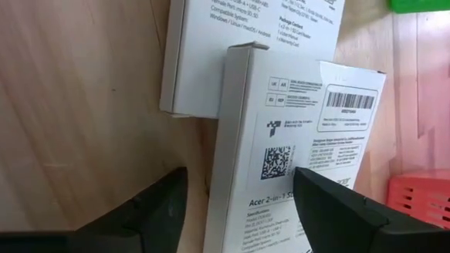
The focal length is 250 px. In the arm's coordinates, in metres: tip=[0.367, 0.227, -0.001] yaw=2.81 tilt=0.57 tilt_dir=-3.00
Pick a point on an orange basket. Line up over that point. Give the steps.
Orange basket: at (428, 193)
Going straight down, the gripper lands at: (245, 179)
Offset right in the image ≈ 0.162 m
Offset up in the image ≈ -0.033 m
Image right, in the arm's axes = (cos(yaw), sin(yaw)) = (cos(2.81), sin(2.81)) = (-0.946, 0.326)
Image up, in the arm's axes = (-sin(yaw), cos(yaw)) = (-0.326, -0.946)
Move = offset right × image right + offset up × image up = 0.162 × (-0.946, 0.326) + (-0.033) × (-0.326, -0.946) = (-0.142, 0.084) m
Target = tip + move = (0.367, 0.227) + (-0.142, 0.084) = (0.225, 0.311) m
Distance to move = √((-0.142)² + 0.084²) = 0.165 m
Lined up to begin with (within 0.02 m)? 0.165 ≥ 0.02, so no
